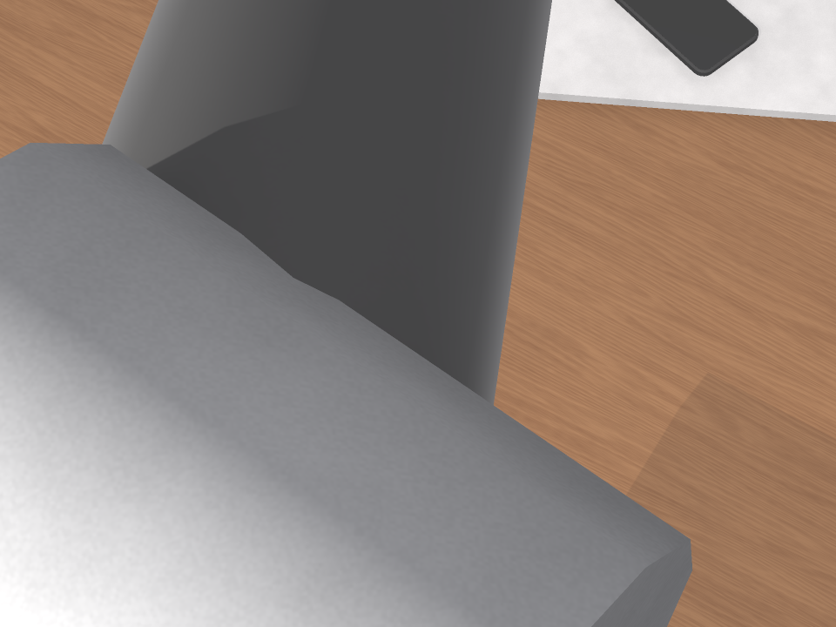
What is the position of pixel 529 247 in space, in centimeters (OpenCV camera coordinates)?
(9.0, -5.3, 166.5)

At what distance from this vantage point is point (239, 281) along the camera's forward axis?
24.9 centimetres

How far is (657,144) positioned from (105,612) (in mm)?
1519

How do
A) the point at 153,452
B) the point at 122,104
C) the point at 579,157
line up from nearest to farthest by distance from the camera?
the point at 153,452 → the point at 122,104 → the point at 579,157

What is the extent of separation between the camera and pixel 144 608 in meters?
0.220

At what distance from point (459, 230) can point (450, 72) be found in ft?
0.097

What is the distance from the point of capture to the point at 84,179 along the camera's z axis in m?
0.254

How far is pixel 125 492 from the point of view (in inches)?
8.87

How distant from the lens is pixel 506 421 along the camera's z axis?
253 mm

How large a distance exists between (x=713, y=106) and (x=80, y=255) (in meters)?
1.515

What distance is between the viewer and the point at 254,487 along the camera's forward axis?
226mm

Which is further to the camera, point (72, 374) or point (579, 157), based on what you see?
point (579, 157)

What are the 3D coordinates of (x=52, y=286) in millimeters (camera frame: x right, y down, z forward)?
(-42, -3, 238)

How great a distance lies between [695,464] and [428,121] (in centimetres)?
130.2

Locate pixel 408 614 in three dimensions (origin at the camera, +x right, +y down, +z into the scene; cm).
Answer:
(-0.1, 3.2, 21.9)

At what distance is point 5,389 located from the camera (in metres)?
0.231

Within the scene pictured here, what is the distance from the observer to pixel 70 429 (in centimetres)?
22.9

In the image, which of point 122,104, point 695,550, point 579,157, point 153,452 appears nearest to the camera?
point 153,452

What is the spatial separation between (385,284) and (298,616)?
63 millimetres

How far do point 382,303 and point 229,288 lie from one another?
0.089 ft

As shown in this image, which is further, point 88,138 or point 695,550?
point 88,138

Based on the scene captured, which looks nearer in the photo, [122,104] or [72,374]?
[72,374]

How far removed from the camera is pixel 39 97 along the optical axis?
173.4cm
